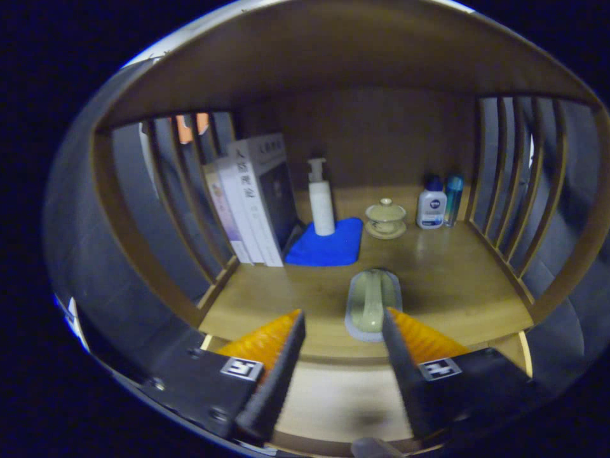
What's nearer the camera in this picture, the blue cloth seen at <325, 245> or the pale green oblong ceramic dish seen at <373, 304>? the pale green oblong ceramic dish
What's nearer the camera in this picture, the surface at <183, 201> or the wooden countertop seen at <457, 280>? the wooden countertop seen at <457, 280>
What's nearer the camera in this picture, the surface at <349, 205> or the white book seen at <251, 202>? the white book seen at <251, 202>
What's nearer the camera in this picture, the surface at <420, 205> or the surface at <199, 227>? the surface at <199, 227>
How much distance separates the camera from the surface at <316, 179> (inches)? 16.0 in
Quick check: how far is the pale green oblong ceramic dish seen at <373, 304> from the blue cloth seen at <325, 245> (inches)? 8.2 in
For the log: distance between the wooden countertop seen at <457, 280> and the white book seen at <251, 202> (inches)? 14.5 in
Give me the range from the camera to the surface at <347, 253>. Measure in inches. 14.4 in
